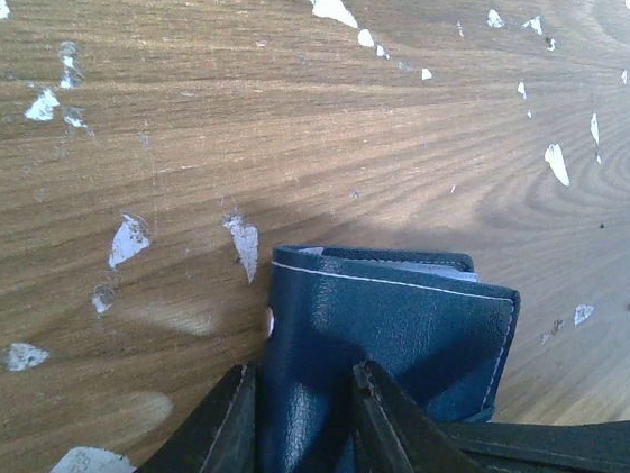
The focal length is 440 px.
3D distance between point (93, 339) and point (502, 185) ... 5.2in
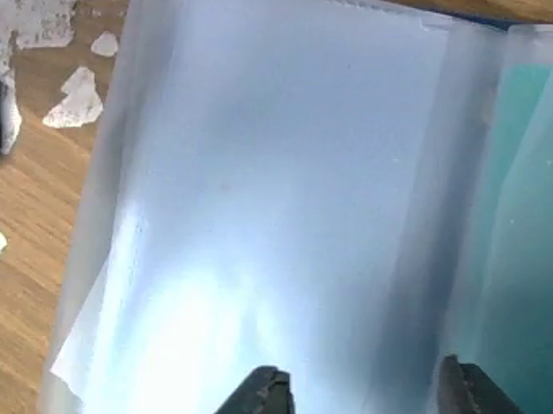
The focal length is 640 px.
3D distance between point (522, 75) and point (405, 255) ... 1.4in
